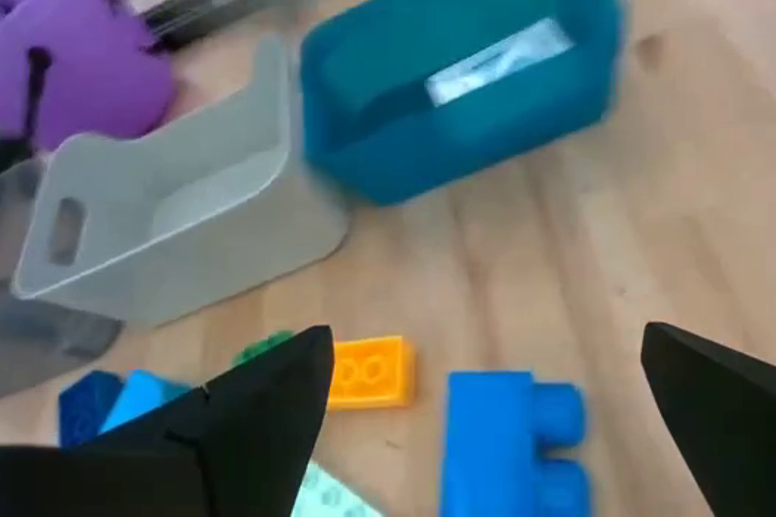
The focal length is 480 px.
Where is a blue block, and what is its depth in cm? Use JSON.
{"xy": [513, 435], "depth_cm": 20.0}
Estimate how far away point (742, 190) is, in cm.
24.5
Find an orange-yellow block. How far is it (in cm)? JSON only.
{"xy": [365, 373], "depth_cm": 24.8}
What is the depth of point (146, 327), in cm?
33.4
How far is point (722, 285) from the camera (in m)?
0.228
